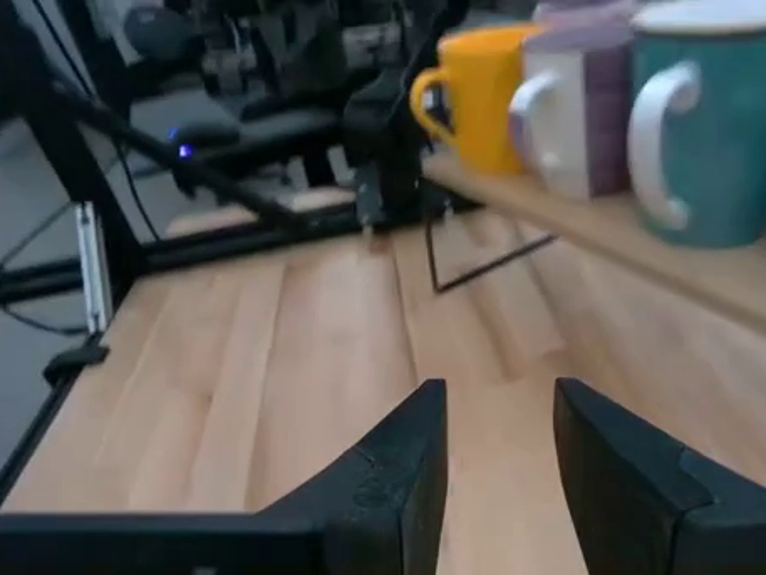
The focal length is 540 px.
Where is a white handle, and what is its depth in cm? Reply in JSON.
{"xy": [669, 93], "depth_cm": 25.2}
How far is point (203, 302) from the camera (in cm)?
63.1
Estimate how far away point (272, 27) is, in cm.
44.0
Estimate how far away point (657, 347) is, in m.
0.467
